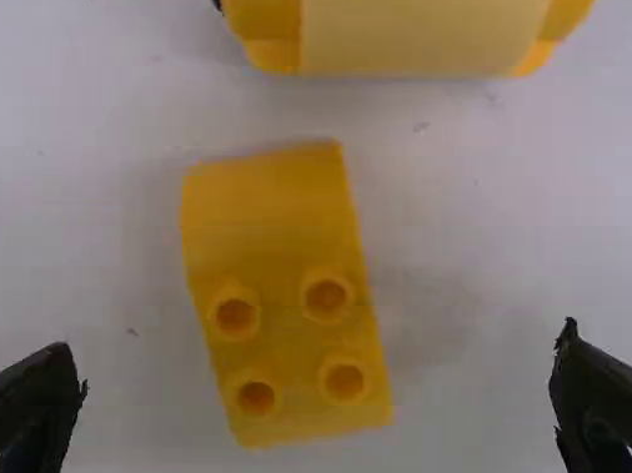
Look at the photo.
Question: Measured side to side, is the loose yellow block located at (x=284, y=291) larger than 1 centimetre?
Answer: yes

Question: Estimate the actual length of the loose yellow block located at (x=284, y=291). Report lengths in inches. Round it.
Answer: I'd guess 2 inches.

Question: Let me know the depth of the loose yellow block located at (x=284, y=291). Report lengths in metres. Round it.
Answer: 0.09 metres from the camera.

